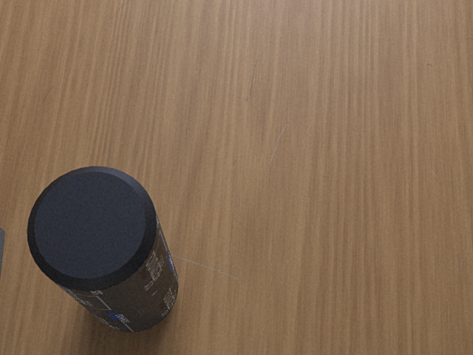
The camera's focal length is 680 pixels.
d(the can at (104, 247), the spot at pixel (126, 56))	0.214 meters
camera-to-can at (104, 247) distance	0.270 meters
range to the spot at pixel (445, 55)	0.456 meters
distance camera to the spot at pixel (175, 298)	0.389 meters
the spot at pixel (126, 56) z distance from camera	0.453 meters
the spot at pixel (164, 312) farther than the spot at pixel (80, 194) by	0.100 meters
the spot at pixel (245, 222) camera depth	0.414 meters
